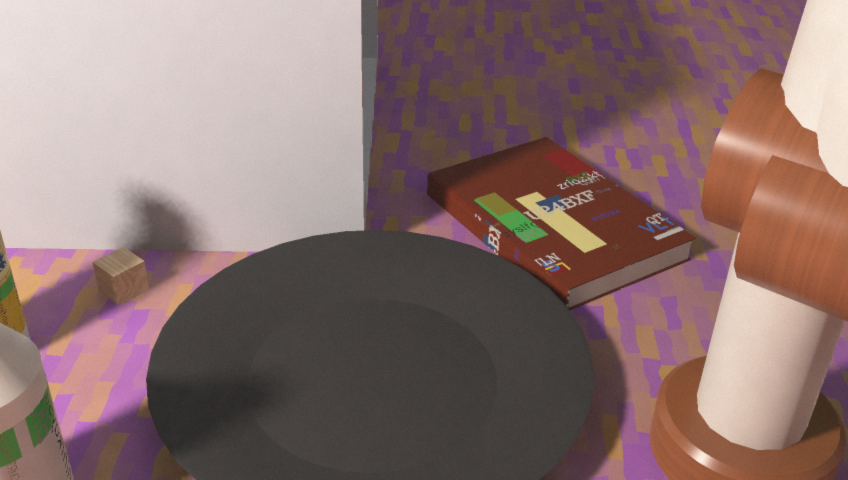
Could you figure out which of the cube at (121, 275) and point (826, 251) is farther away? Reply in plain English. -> That's the cube at (121, 275).
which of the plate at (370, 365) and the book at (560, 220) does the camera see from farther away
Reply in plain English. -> Farther: the book
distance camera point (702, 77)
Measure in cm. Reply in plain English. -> Roughly 96.0 cm from the viewpoint.
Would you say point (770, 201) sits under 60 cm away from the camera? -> Yes
